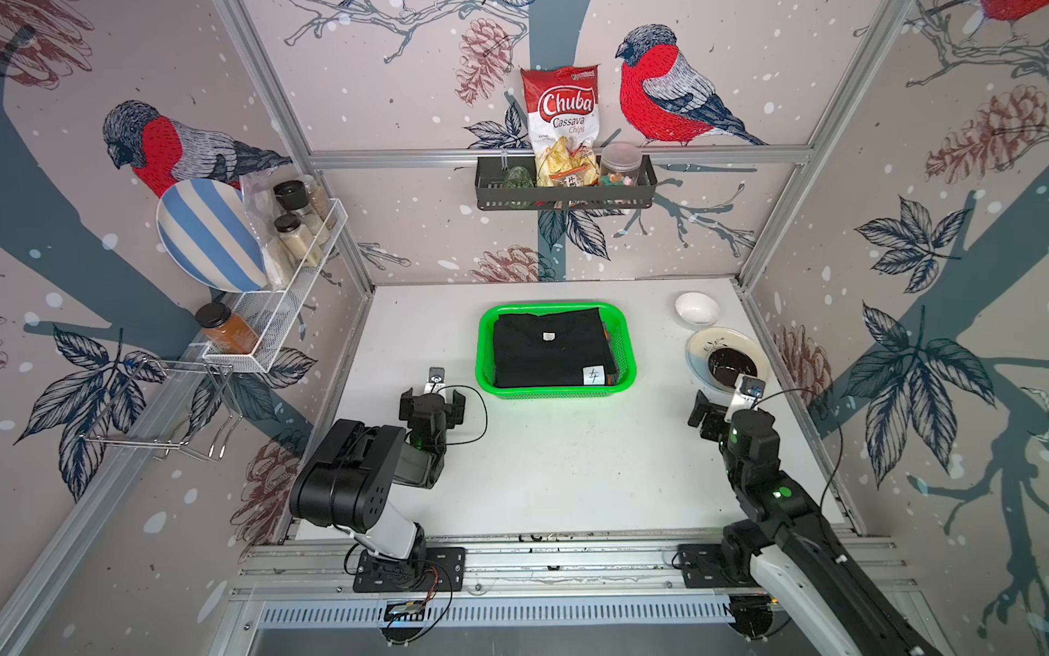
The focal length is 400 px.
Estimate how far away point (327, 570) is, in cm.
75.9
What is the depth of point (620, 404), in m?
0.948
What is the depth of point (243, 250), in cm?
72.3
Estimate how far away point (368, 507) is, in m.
0.460
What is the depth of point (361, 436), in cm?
54.4
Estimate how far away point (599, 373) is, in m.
0.936
